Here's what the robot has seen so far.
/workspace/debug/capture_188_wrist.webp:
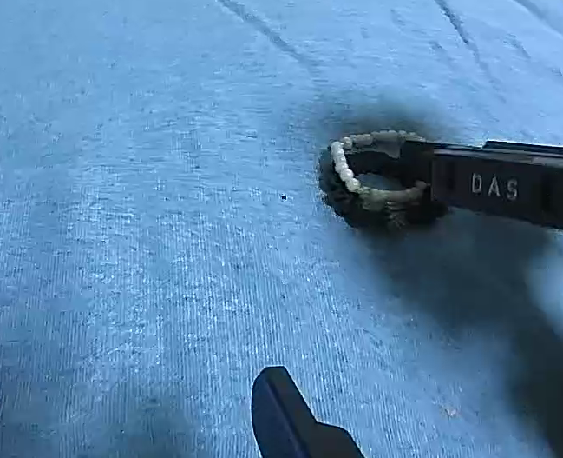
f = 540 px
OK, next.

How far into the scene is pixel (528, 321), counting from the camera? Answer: 0.228 m
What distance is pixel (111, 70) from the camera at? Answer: 0.260 m
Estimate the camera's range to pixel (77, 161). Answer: 0.219 m
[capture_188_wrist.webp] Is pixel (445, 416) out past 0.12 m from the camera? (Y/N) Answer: Y
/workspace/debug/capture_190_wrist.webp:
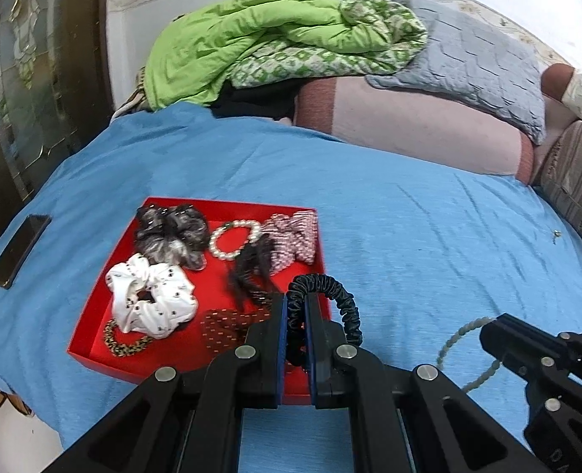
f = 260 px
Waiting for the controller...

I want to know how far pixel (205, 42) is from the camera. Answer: 0.535 m
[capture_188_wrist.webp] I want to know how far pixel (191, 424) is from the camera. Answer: 0.164 m
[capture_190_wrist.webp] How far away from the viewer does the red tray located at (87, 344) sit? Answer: 0.174 m
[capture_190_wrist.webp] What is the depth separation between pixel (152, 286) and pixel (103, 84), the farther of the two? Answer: 0.531 m
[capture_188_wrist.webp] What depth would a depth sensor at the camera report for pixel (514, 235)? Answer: 0.259 m
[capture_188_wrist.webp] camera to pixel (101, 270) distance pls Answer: 0.190 m
